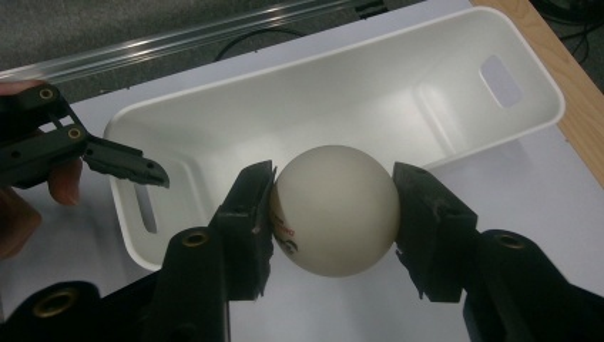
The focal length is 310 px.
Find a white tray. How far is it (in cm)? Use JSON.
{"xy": [422, 96], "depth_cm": 30.2}
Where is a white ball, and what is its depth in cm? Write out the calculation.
Position in the image: (334, 195)
Edges: (335, 146), (335, 275)
Size in pixels = 275 - 146 = 129 px
Real size ≈ 3.8 cm
Distance = focal length × real size / size in pixels = 310 × 3.8 / 129 = 9.1 cm
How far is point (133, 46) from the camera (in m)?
1.050
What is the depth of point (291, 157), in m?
0.280
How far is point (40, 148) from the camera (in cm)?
13.9
